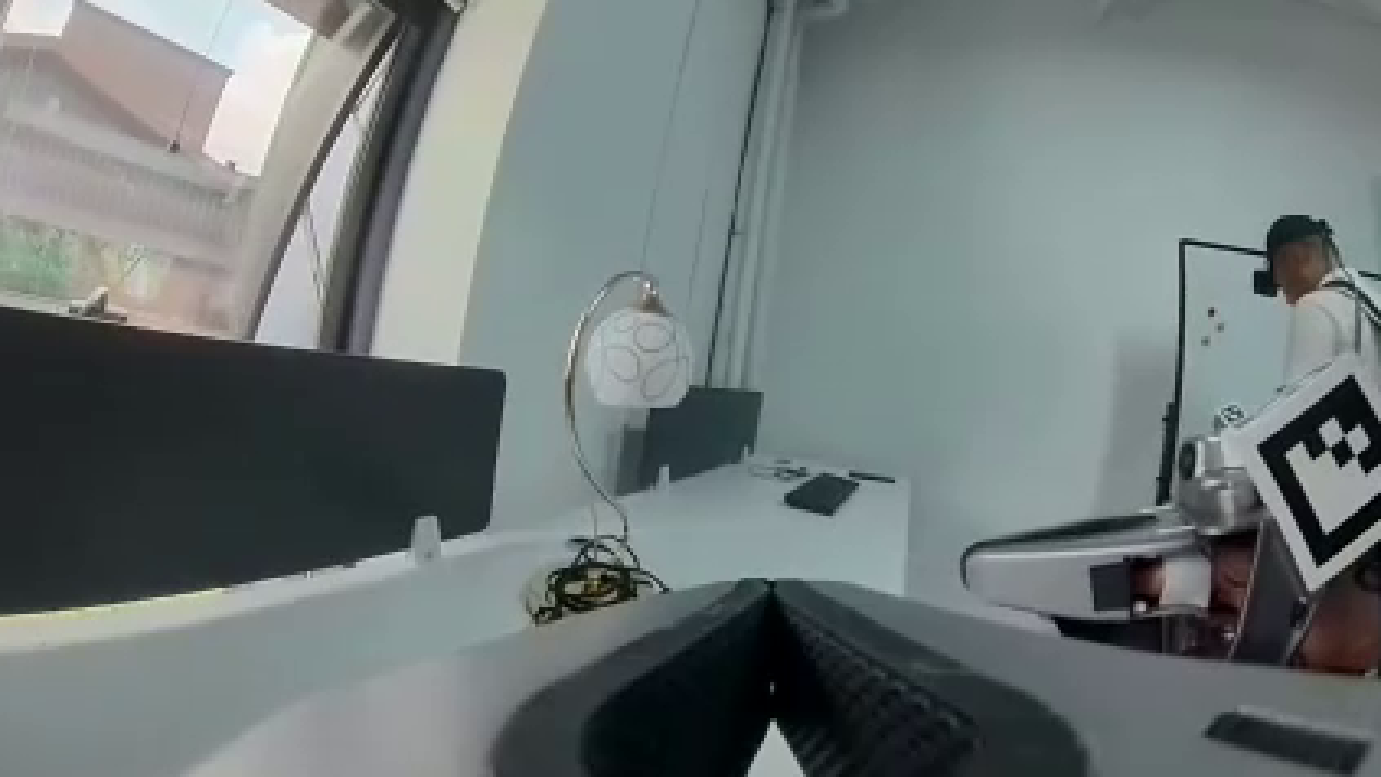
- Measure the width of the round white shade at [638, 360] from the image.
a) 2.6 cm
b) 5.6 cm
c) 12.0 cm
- c
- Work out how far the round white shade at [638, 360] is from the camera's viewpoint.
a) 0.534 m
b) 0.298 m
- a
